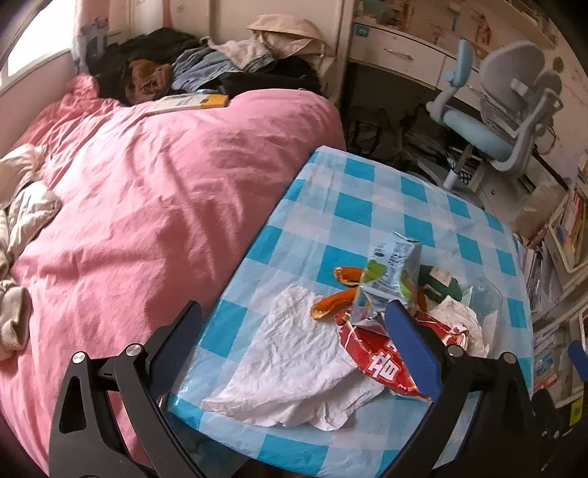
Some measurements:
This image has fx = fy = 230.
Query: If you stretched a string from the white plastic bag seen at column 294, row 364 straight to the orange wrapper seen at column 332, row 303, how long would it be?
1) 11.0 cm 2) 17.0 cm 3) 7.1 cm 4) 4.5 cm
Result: 3
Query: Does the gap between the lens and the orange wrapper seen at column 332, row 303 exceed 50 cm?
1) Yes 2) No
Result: 2
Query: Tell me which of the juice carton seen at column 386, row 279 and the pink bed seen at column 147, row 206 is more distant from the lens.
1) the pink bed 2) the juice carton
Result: 1
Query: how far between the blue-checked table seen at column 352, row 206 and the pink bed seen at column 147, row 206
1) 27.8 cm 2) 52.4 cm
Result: 1
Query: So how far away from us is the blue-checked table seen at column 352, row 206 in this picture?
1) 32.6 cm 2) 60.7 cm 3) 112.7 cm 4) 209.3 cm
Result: 1
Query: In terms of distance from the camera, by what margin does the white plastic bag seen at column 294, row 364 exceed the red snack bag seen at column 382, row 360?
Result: 2.8 cm
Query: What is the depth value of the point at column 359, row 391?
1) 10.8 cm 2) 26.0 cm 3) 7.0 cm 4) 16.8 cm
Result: 4
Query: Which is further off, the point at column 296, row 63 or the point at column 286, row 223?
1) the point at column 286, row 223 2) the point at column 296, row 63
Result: 2
